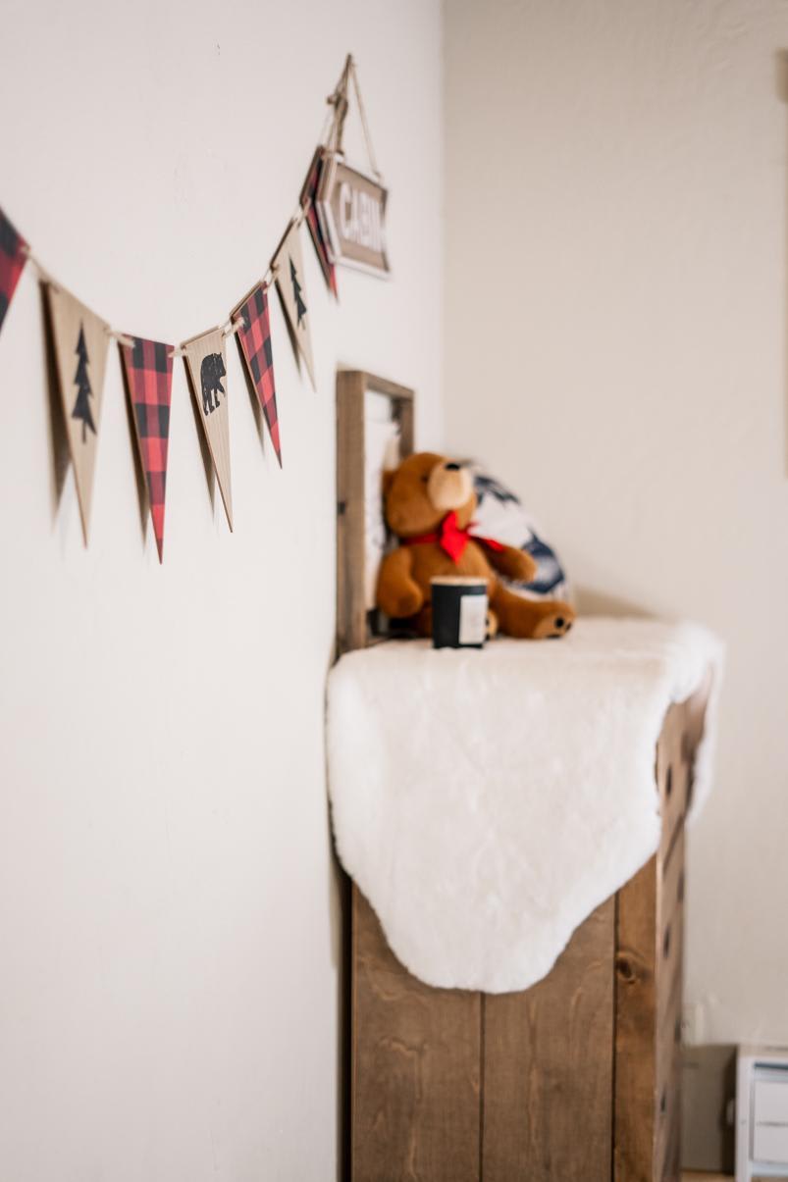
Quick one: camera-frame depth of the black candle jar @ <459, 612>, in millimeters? About 2352 millimeters
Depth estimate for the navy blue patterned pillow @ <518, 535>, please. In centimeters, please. About 269.4 centimeters
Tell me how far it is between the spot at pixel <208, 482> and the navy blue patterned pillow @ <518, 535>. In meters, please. About 0.847 meters
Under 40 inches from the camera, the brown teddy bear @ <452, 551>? Nope
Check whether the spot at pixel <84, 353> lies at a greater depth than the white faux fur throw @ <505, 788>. Nope
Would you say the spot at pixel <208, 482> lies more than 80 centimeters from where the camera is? Yep
